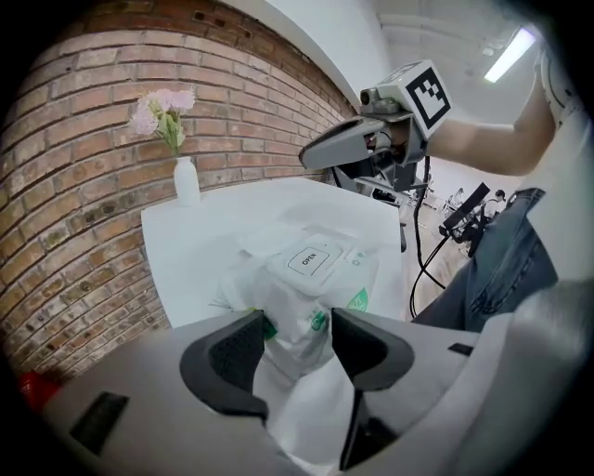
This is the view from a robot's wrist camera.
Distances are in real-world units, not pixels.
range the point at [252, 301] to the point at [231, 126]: 22.9 in
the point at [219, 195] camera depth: 16.2 in
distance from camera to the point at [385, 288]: 7.1 in
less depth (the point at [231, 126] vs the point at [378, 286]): The point at [378, 286]
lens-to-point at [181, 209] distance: 11.8 in
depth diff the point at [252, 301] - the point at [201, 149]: -9.6 in
